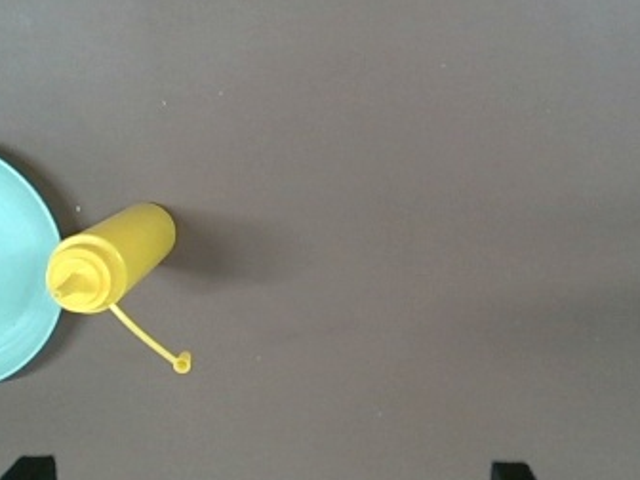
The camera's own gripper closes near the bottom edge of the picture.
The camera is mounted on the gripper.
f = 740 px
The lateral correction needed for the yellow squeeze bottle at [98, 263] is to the left.
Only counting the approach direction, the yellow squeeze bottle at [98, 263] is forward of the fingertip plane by 257 millimeters.
